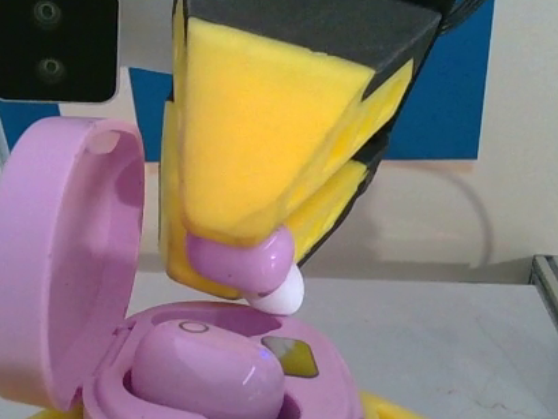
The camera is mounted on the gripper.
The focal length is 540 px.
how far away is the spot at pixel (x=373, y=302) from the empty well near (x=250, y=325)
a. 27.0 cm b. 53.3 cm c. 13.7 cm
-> b
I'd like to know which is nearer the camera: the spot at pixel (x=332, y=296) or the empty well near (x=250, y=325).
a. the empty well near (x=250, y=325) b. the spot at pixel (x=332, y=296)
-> a
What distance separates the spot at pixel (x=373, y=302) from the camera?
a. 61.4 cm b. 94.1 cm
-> a
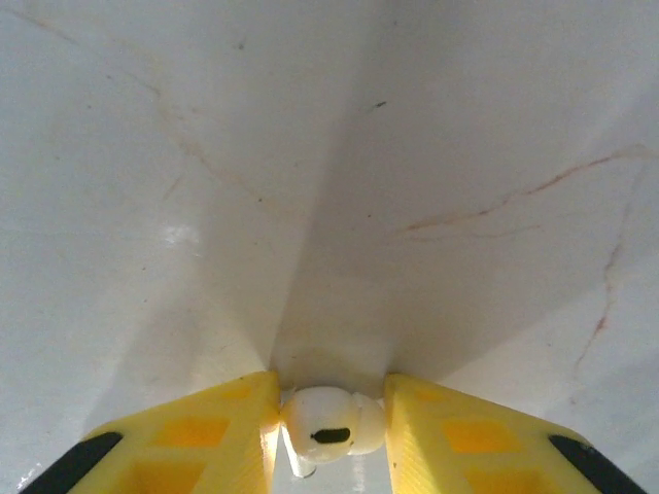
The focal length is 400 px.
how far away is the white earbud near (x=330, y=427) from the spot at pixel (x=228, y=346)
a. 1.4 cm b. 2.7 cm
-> b
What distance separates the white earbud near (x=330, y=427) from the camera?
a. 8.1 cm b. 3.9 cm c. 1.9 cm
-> a
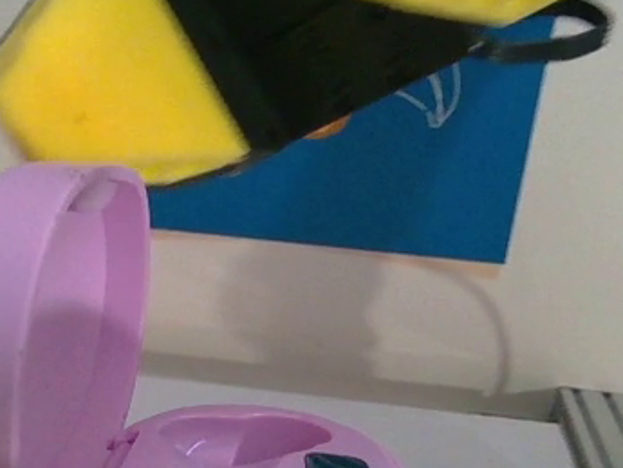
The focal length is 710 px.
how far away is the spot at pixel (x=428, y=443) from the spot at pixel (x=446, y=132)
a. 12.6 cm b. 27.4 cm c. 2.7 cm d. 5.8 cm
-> b
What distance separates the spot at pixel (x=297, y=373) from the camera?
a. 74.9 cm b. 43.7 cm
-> a
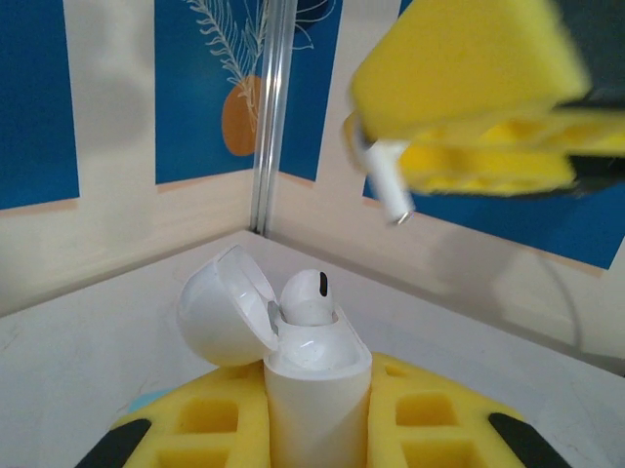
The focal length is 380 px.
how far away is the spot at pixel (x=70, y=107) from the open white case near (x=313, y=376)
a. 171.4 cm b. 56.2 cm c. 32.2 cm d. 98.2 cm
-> b
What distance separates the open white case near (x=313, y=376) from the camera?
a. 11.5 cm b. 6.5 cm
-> b
